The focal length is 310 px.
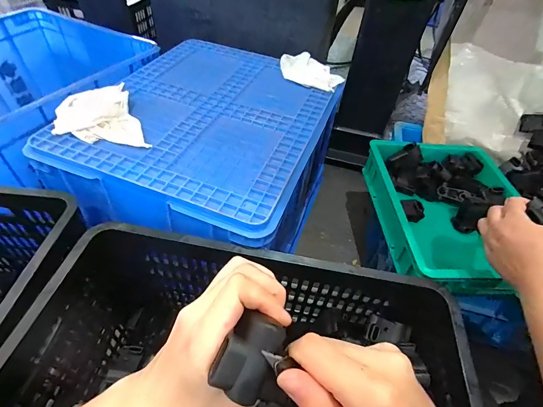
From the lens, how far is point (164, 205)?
498 mm

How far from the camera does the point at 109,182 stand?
50.8cm

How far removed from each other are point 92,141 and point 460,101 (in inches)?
34.47

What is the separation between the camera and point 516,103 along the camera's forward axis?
804 millimetres

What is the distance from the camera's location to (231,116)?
0.64m

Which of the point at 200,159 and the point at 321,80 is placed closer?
the point at 200,159

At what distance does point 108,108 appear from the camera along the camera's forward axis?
0.58 meters

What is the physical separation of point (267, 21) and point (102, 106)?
18.17 inches

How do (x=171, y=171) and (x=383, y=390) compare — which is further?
(x=171, y=171)

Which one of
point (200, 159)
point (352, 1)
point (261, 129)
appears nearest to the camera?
point (200, 159)

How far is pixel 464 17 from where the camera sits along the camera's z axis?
839 mm

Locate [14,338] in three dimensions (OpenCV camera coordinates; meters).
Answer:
(-0.292, 0.153, 0.357)

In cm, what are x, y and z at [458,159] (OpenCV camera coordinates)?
(40.0, -9.3, 67.2)

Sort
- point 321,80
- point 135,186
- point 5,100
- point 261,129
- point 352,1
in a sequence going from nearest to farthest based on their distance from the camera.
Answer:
point 135,186, point 261,129, point 321,80, point 5,100, point 352,1

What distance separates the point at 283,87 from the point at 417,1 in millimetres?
331

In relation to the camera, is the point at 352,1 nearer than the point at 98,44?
No

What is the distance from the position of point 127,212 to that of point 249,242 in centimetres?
23.8

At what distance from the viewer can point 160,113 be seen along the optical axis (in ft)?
2.02

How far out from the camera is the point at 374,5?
69.7cm

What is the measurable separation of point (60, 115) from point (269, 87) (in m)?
0.42

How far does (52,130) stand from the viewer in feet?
1.77

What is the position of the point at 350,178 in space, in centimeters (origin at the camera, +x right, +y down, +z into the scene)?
(26.3, -8.3, 104.8)

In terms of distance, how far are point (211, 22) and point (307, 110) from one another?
16.58 inches
